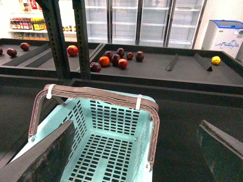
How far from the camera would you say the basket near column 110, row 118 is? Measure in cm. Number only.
58.5
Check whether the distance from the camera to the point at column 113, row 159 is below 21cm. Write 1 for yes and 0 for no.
0
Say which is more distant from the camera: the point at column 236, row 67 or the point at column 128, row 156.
point at column 236, row 67
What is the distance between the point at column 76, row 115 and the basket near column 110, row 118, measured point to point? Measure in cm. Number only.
12.8
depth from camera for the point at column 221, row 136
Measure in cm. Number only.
8.2
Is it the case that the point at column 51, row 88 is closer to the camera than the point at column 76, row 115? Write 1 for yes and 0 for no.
1
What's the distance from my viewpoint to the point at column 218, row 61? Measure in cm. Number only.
131.8
